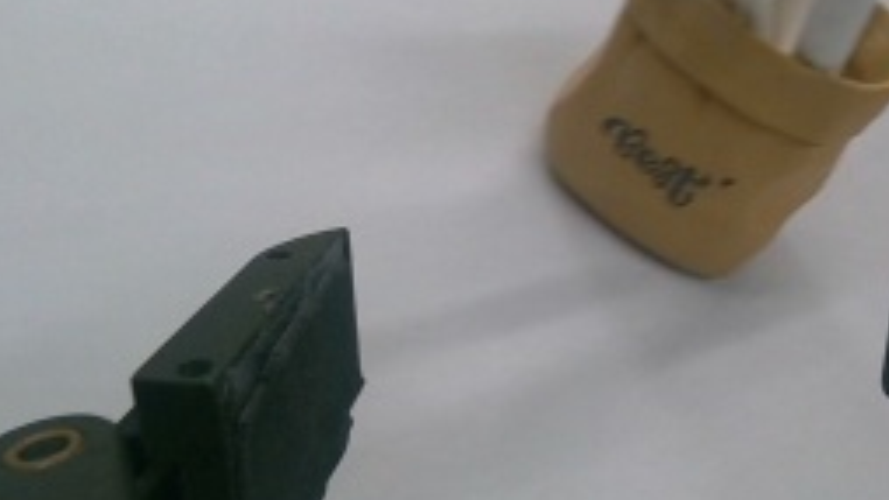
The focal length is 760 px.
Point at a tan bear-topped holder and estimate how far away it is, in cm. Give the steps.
Pixel: (701, 131)
Edges: (612, 32), (827, 169)
Apparent size = sqrt((827 - 612)**2 + (169 - 32)**2) = 255 px
True size ~ 6.9 cm
Distance from the camera = focal length * true size / apparent size = 760 * 6.9 / 255 = 20.6 cm
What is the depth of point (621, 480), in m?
0.18
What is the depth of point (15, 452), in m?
0.06
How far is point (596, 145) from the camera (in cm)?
22.0
